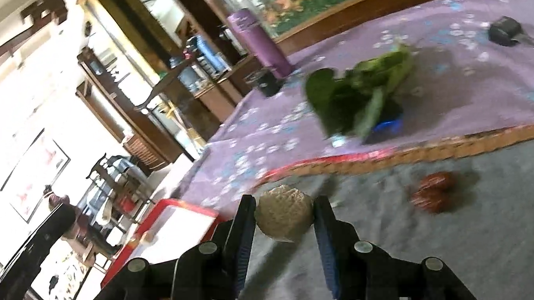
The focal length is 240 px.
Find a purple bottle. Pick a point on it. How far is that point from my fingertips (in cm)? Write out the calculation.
Where the fingertips would meet: pixel (284, 206), depth ≈ 12.9 cm
Purple bottle: pixel (246, 26), depth ≈ 57.1 cm
Forward = object depth - fingertip depth = 57.1 - 12.9 = 44.2 cm
Right of the fingertips ≈ -9.3 cm
Down from the fingertips ≈ -32.8 cm
Straight-line distance = √(forward² + right² + down²) = √(44.2² + (-9.3)² + (-32.8)²) = 55.8 cm
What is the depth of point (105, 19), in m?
1.698
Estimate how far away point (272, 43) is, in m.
0.610
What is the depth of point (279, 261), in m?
0.208
